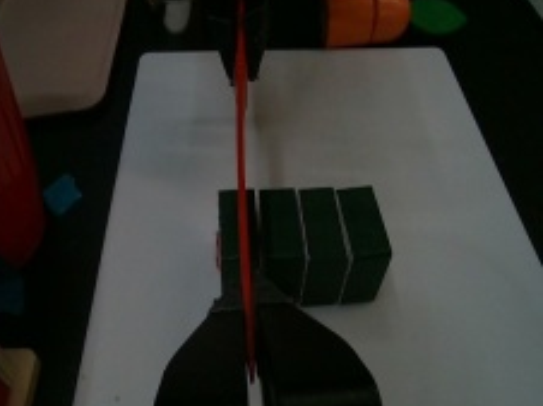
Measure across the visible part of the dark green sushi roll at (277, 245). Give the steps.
True span ≈ 1.7 cm
Endpoints: (263, 245), (301, 245)
Apparent span = 301 − 263 = 38 px
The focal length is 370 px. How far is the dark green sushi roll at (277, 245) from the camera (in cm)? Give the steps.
Depth = focal length × true span ÷ apparent span = 370 × 1.7 ÷ 38 = 16.6 cm
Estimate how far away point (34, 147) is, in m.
0.255
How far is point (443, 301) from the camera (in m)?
0.190
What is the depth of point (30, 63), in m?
0.294
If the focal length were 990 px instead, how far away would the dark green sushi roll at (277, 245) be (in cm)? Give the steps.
Depth = focal length × true span ÷ apparent span = 990 × 1.7 ÷ 38 = 44.3 cm
